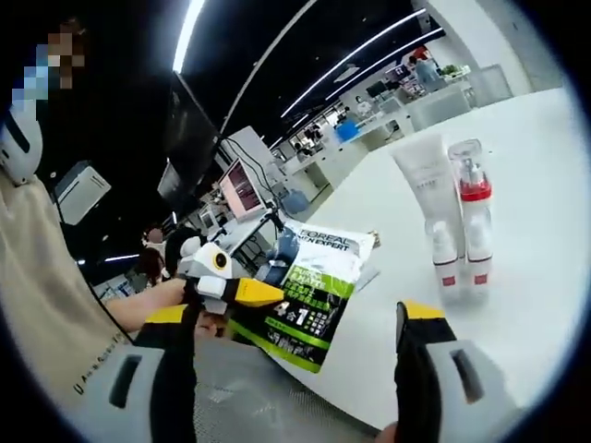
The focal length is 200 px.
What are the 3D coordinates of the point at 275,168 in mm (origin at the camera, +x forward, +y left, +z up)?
(3988, 386, 1108)

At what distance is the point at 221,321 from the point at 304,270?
0.137 m

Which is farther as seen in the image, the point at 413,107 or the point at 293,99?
the point at 293,99

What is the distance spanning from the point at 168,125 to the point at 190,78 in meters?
2.036

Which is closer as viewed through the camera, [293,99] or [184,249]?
[184,249]

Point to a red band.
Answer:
(476, 192)

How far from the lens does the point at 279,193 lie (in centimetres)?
411.2

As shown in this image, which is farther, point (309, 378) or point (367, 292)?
point (367, 292)

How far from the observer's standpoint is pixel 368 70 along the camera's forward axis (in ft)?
12.861

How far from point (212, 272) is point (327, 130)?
305.2cm

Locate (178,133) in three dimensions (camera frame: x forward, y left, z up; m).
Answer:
(0.657, 0.488, 0.371)

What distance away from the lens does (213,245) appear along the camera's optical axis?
0.890 ft

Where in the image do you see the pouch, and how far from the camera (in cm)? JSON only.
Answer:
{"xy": [314, 291], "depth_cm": 17.2}

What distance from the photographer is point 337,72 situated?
407.6 centimetres

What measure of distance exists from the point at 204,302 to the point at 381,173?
0.722 metres

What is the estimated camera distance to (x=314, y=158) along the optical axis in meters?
3.192

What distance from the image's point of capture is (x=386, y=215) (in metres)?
0.441

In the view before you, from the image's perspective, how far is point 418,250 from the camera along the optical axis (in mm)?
279

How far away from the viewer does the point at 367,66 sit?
3874 mm

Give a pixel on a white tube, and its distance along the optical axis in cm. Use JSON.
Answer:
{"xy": [427, 198], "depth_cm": 17.0}
